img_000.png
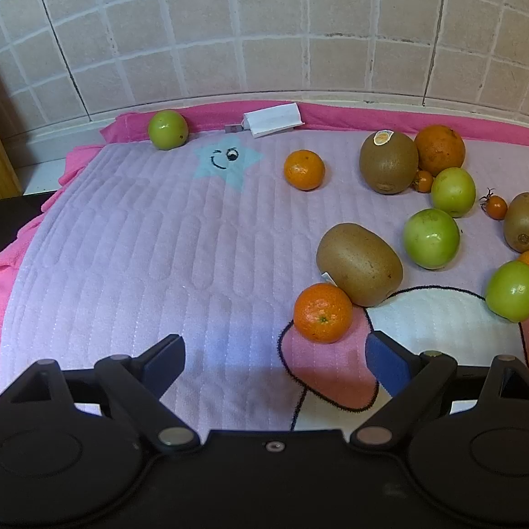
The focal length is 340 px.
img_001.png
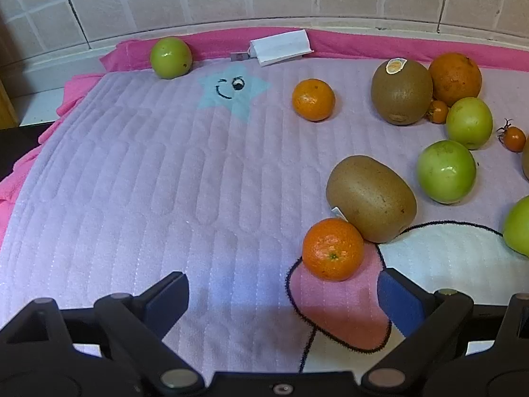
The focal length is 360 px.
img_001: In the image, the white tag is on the right.
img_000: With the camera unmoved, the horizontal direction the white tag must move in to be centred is left.
